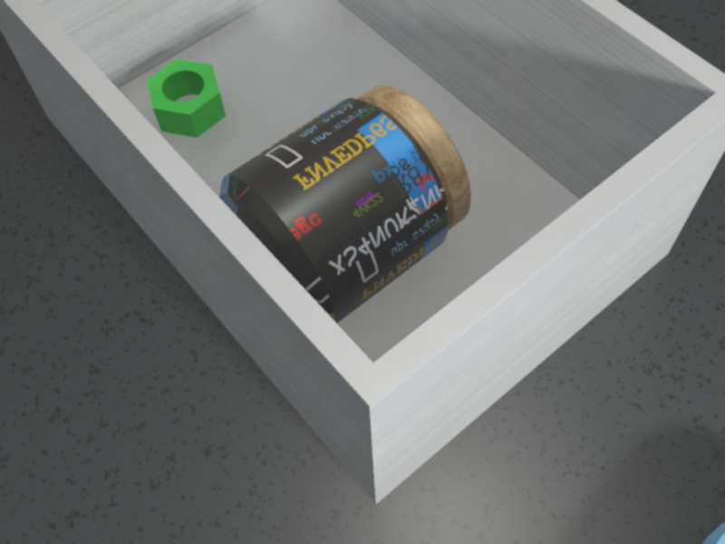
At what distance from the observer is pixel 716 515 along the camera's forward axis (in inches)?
14.25

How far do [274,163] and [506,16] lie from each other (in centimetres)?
14.1

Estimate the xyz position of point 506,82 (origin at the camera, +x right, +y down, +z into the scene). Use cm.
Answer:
(7.6, -10.0, 43.6)

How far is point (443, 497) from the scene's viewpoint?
1.213 ft

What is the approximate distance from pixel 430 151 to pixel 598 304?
0.11m

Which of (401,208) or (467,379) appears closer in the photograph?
(467,379)

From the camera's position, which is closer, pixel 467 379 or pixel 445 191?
pixel 467 379

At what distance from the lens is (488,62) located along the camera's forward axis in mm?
438

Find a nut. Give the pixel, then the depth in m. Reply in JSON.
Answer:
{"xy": [180, 86], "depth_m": 0.485}

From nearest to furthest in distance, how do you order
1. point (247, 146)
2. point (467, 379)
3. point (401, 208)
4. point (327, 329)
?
point (327, 329), point (467, 379), point (401, 208), point (247, 146)

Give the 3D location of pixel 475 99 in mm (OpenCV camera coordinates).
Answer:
(64, -98, 469)

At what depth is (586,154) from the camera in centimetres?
41.7

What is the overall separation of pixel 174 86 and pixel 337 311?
0.648ft

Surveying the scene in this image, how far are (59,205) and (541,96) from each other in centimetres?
26.7

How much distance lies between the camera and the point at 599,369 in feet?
1.31

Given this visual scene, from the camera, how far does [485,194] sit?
1.473ft

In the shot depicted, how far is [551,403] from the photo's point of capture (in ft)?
1.28

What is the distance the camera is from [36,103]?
1.630 ft
